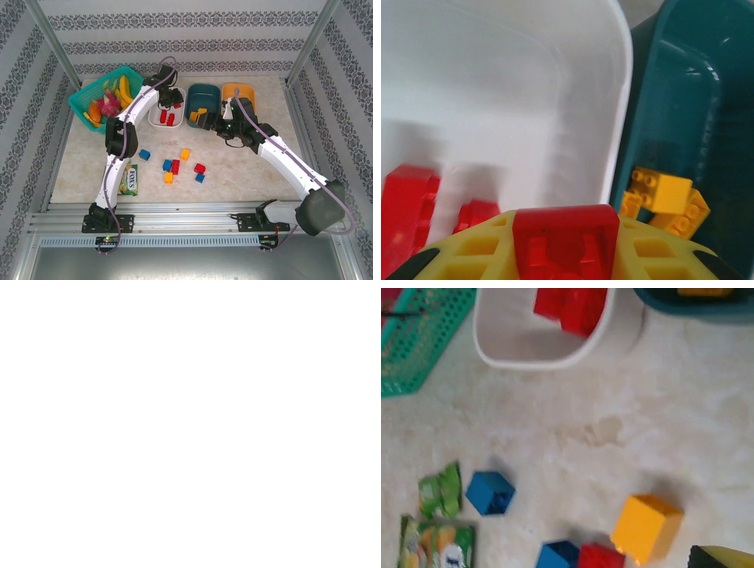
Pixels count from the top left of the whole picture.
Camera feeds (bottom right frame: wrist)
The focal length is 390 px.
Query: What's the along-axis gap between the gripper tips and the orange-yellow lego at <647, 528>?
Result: About 14.0cm, forward only.
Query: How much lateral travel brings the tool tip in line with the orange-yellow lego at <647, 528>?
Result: From here, 8.4cm to the right.
